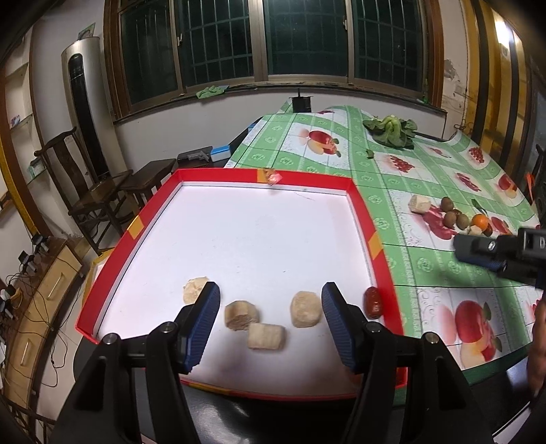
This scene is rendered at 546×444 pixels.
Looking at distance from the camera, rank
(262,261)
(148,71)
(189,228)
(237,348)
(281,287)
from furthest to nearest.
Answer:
1. (148,71)
2. (189,228)
3. (262,261)
4. (281,287)
5. (237,348)

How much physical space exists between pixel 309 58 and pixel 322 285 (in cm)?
158.0

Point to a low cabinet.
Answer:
(44, 293)

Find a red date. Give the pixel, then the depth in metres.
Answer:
(372, 302), 0.150 metres

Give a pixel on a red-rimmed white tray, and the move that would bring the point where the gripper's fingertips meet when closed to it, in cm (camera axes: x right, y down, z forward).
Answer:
(365,219), offset (10.6, -4.8, 8.9)

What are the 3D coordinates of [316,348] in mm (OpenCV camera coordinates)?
(33, 86, 135)

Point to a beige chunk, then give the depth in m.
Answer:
[419, 204], 0.242 m

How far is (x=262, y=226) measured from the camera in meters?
0.24

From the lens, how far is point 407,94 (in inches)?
41.00

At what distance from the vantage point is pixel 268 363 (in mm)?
128

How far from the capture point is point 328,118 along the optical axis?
0.47 m

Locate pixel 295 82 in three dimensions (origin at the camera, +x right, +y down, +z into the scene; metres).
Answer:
(0.169, -1.010, 1.161)

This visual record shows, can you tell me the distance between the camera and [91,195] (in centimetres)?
103.7

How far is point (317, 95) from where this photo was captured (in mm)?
1138

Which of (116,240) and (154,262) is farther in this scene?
(116,240)

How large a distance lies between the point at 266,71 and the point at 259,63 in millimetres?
86

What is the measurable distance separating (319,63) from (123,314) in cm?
164.9

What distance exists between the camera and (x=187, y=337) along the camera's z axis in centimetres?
7.0

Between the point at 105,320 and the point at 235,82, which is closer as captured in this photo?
the point at 105,320

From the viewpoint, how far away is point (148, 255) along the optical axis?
0.20 meters

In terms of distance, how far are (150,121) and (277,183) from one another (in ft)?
5.41
